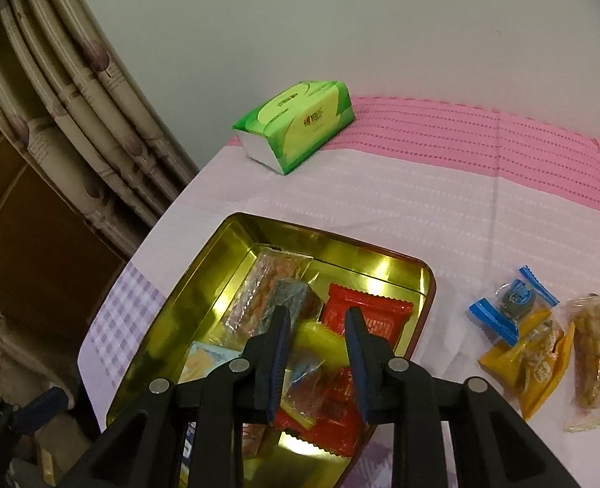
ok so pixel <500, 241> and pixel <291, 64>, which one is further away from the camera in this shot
pixel <291, 64>
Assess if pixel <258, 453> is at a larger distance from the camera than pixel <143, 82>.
no
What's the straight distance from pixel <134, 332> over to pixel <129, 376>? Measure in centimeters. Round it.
11
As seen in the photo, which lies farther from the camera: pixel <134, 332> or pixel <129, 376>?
pixel <134, 332>
